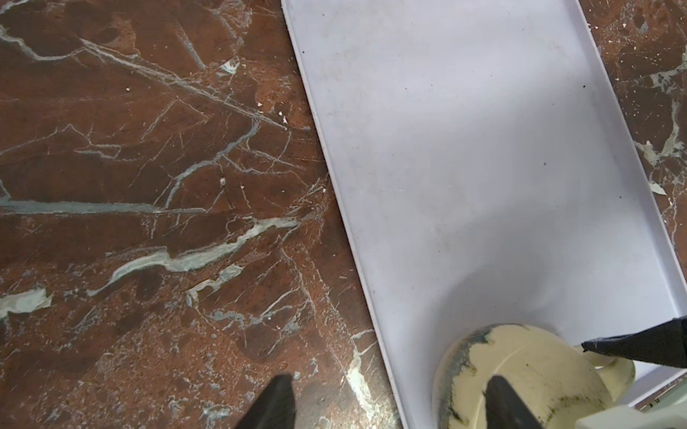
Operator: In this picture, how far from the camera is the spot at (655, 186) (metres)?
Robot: 0.296m
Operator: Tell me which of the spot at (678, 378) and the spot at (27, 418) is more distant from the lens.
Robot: the spot at (678, 378)
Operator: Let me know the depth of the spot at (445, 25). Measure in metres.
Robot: 0.289m
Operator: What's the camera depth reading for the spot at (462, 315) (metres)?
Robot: 0.258m
